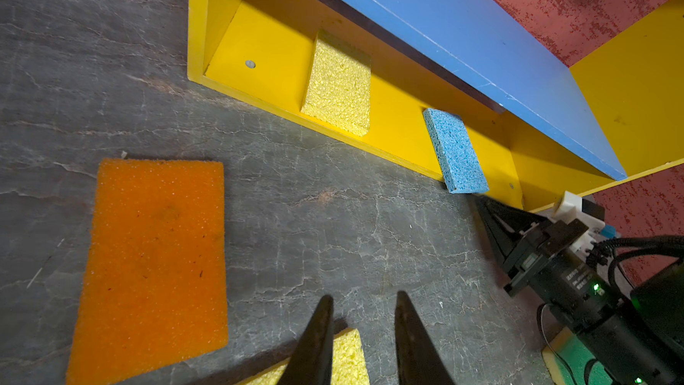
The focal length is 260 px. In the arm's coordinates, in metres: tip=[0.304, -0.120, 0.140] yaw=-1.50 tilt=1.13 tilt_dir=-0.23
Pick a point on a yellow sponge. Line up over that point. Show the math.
Yellow sponge: pixel (337, 94)
Going straight down, the gripper lands at: (268, 322)
Error right in the picture ≈ 0.026 m
Error up in the picture ≈ 0.204 m
Picture right, in the arm's axes = (cos(yaw), sin(yaw)) = (cos(-1.50), sin(-1.50)) = (0.071, -0.997)
Picture up, in the arm's axes = (-sin(yaw), cos(yaw)) = (0.997, 0.071)
Move = error right × picture right + error up × picture up = 0.026 × (0.071, -0.997) + 0.204 × (0.997, 0.071) = (0.205, -0.011) m
New position = tip + move = (0.304, -0.120) + (0.205, -0.011) = (0.509, -0.131) m
Length of the move = √(0.205² + (-0.011)²) = 0.205 m
Lined up before the move (within 0.02 m)? 0.205 ≥ 0.02, so no
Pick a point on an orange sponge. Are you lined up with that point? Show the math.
Orange sponge: pixel (153, 299)
Going straight down, the gripper lands at: (268, 322)
Error right in the picture ≈ -0.072 m
Error up in the picture ≈ 0.008 m
Picture right, in the arm's axes = (cos(yaw), sin(yaw)) = (cos(-1.50), sin(-1.50)) = (0.071, -0.997)
Picture up, in the arm's axes = (-sin(yaw), cos(yaw)) = (0.997, 0.071)
Move = error right × picture right + error up × picture up = -0.072 × (0.071, -0.997) + 0.008 × (0.997, 0.071) = (0.003, 0.072) m
New position = tip + move = (0.304, -0.120) + (0.003, 0.072) = (0.307, -0.048) m
Length of the move = √(0.003² + 0.072²) = 0.072 m
Lined up (within 0.02 m)? 0.072 ≥ 0.02, so no
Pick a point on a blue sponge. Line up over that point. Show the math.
Blue sponge: pixel (463, 175)
Going straight down, the gripper lands at: (268, 322)
Error right in the picture ≈ 0.220 m
Error up in the picture ≈ 0.164 m
Picture right, in the arm's axes = (cos(yaw), sin(yaw)) = (cos(-1.50), sin(-1.50)) = (0.071, -0.997)
Picture up, in the arm's axes = (-sin(yaw), cos(yaw)) = (0.997, 0.071)
Move = error right × picture right + error up × picture up = 0.220 × (0.071, -0.997) + 0.164 × (0.997, 0.071) = (0.179, -0.208) m
New position = tip + move = (0.304, -0.120) + (0.179, -0.208) = (0.483, -0.328) m
Length of the move = √(0.179² + (-0.208)²) = 0.274 m
Lined up before the move (within 0.02 m)? 0.274 ≥ 0.02, so no
